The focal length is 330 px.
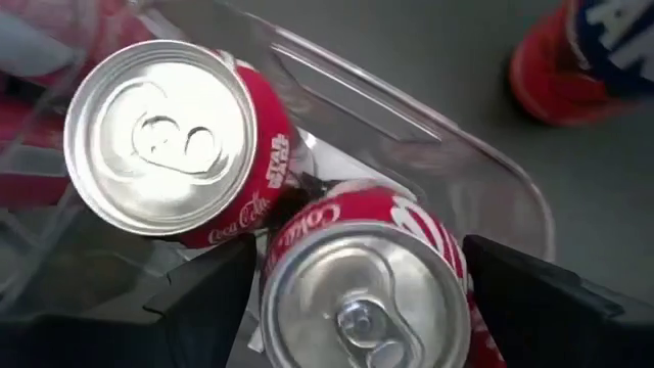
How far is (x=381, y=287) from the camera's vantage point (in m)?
0.08

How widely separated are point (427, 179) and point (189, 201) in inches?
6.33

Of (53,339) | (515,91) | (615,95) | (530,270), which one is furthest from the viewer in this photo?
(515,91)

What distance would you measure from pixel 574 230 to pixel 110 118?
0.834 feet

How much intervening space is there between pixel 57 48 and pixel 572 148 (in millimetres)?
291

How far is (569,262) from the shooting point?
210 millimetres

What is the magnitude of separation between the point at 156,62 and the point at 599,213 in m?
0.26

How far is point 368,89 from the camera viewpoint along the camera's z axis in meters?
0.22

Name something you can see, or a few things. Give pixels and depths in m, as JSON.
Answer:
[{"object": "red Coca-Cola can", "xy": [165, 134], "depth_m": 0.093}]

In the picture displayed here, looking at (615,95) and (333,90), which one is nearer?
(615,95)

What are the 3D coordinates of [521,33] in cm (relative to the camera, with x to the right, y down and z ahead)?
(12.7, -10.1, 21.6)

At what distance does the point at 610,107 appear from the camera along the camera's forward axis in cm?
16.9

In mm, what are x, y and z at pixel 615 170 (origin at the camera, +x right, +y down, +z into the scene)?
(185, -11, 212)

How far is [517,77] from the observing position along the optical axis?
204mm

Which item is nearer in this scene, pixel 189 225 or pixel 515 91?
pixel 189 225

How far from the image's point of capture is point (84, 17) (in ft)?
0.49

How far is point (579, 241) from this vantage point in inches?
8.29

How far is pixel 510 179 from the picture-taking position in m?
0.21
